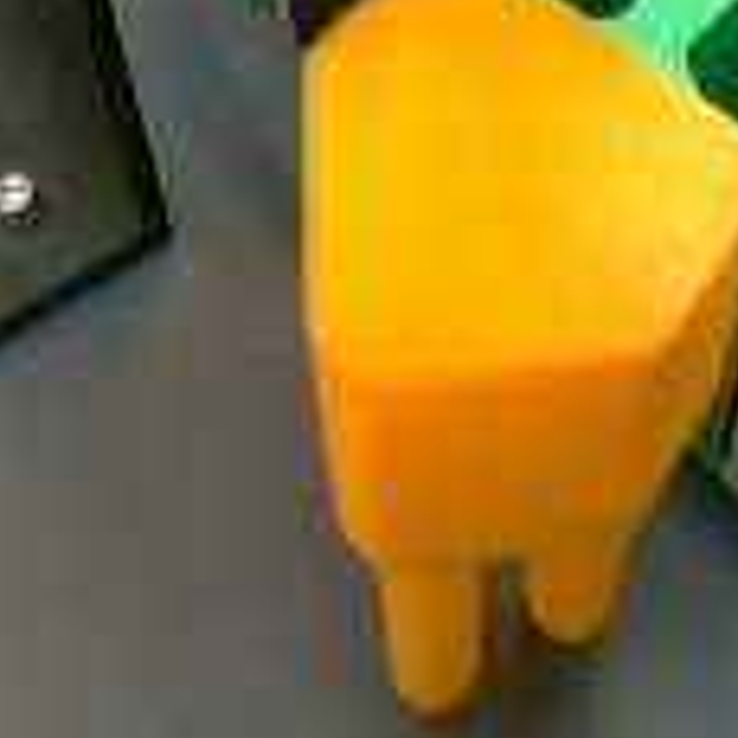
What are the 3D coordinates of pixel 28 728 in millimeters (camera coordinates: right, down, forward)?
(-69, 56, 214)

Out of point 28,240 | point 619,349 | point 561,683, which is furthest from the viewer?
point 28,240

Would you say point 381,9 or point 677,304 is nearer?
point 677,304

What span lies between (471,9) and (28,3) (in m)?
0.193

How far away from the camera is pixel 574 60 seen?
145 millimetres

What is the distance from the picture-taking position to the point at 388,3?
0.515ft

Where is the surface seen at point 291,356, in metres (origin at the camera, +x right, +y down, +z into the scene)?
(-0.018, -0.002, 0.250)

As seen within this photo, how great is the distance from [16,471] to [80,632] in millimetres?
37

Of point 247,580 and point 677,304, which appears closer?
point 677,304

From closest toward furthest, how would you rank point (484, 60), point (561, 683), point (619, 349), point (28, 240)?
point (619, 349) < point (484, 60) < point (561, 683) < point (28, 240)

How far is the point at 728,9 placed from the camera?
0.222 meters

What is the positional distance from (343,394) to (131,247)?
0.485ft

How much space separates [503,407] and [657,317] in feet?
0.070

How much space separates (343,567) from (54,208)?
4.26 inches

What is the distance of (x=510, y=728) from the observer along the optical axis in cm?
20.4

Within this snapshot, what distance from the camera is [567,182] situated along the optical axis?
0.440ft

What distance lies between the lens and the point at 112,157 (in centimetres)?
27.2

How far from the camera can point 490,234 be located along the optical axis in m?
0.131

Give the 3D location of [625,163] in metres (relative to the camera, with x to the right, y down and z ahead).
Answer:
(0.035, -0.021, 0.135)

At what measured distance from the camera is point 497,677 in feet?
0.687

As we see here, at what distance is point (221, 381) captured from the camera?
0.814 feet

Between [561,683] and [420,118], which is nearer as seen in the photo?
[420,118]
